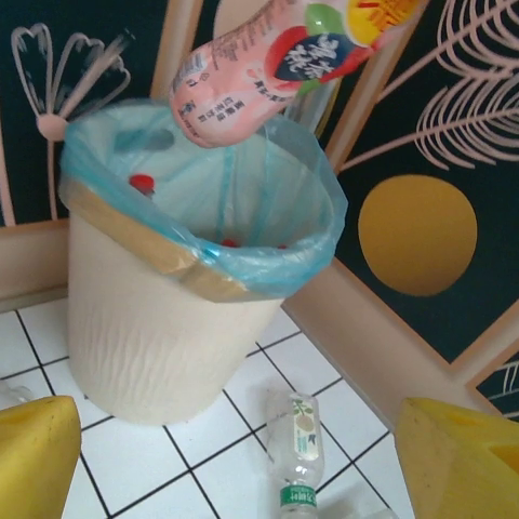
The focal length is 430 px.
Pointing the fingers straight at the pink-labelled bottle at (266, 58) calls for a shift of 0.7 inches to the right and 2.7 inches up.
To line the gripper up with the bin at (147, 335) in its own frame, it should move 3.2 inches to the left and 6.6 inches down.
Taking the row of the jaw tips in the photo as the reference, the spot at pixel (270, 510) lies below it.
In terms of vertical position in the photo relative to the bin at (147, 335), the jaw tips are further down.
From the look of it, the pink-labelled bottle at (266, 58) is 10.3 inches from the camera.
